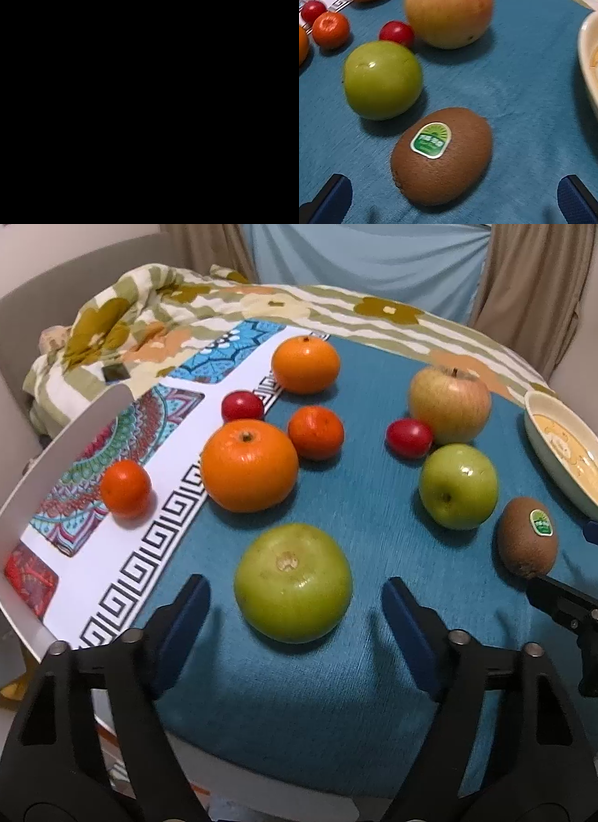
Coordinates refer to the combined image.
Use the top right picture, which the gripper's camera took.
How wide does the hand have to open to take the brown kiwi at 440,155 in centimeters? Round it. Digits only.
6
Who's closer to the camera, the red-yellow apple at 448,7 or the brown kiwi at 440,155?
brown kiwi
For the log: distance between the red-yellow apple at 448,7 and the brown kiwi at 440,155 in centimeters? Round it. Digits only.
10
